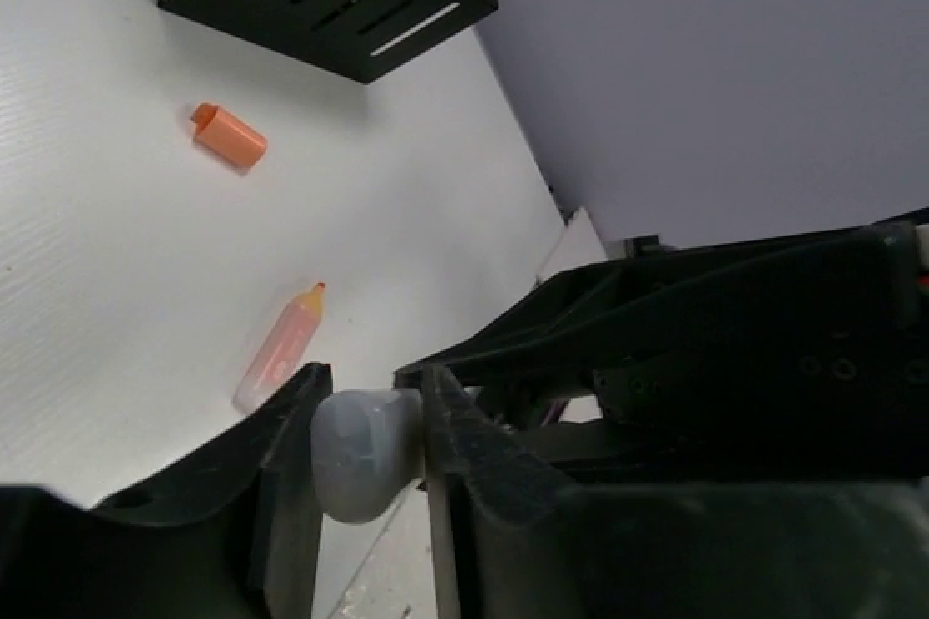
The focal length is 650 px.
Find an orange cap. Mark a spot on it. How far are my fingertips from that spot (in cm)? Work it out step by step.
Where the fingertips would meet: pixel (375, 376), depth ≈ 14.9 cm
Orange cap: pixel (223, 133), depth ≈ 38.4 cm
Ahead = object depth - fingertip depth = 38.4 - 14.9 = 23.5 cm
Right of the fingertips ≈ -9.9 cm
Down from the fingertips ≈ -11.8 cm
Total distance = sqrt(ahead^2 + right^2 + down^2) = sqrt(23.5^2 + (-9.9)^2 + (-11.8)^2) = 28.1 cm
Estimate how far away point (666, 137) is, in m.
0.734
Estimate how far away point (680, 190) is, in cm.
75.8
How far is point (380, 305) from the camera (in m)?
0.484
